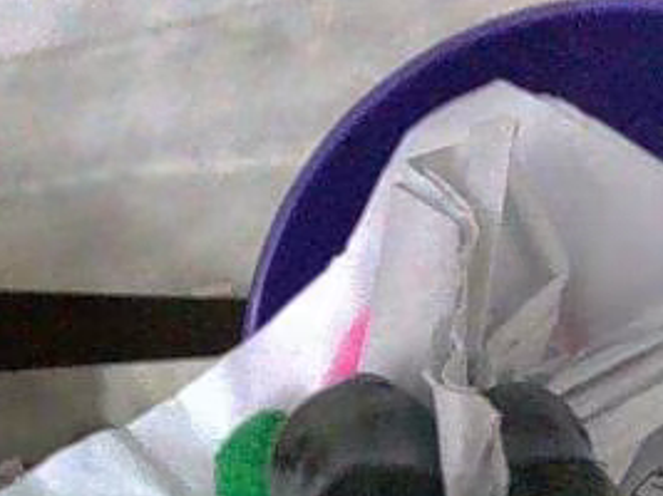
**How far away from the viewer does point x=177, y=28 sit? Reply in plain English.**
Somewhere near 75.6 cm.

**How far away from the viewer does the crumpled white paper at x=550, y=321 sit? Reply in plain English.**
Somewhere near 11.3 cm.

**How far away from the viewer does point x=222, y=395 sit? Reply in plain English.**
Somewhere near 11.6 cm.

